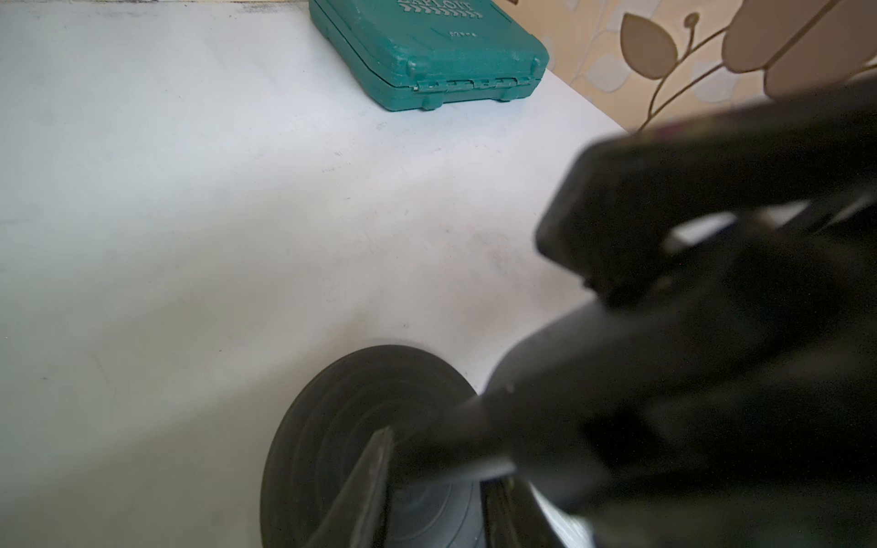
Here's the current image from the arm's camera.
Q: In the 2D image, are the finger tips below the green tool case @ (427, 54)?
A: yes
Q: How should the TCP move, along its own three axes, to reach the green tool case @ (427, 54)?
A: left: 0.9 centimetres, up: 13.1 centimetres, forward: 27.6 centimetres
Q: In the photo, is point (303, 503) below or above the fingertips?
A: below
